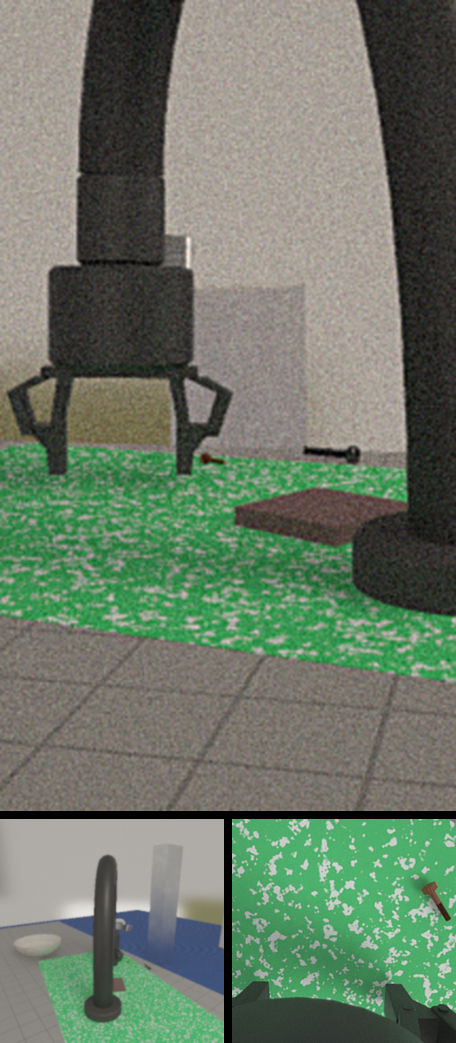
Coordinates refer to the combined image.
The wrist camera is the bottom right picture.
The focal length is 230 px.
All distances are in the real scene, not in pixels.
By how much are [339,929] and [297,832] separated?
5.0 centimetres

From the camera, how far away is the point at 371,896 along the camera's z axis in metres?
0.113

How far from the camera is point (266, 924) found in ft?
0.391

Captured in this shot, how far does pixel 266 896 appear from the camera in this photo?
0.115 metres

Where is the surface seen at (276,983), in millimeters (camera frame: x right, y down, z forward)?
(-39, 30, 130)

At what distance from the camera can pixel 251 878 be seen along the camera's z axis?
112mm

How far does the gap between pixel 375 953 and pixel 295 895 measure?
5.2cm

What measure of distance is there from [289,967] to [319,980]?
0.059 feet

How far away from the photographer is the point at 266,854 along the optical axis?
4.28 inches

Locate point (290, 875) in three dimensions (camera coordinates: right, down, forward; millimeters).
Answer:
(-26, -27, 111)

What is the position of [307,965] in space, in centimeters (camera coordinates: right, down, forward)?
(-2.0, 1.9, 12.5)

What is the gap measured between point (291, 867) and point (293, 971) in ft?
0.183

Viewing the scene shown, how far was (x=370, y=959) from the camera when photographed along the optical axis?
123 millimetres

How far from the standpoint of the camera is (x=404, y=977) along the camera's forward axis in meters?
0.125

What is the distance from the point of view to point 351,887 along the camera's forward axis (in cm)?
11.2

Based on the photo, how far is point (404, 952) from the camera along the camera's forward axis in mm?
121
